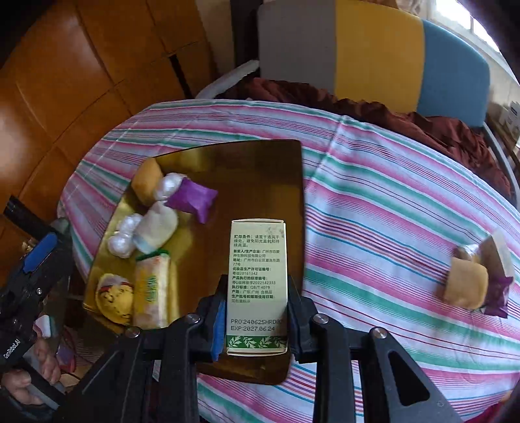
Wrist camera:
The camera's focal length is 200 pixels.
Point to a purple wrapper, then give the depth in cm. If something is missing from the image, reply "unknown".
193,198, 26.4 cm

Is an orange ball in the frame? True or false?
False.

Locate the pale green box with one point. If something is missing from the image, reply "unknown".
258,286

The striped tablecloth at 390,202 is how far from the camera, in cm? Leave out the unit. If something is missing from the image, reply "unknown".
23.8

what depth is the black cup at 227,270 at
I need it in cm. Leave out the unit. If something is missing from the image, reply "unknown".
unknown

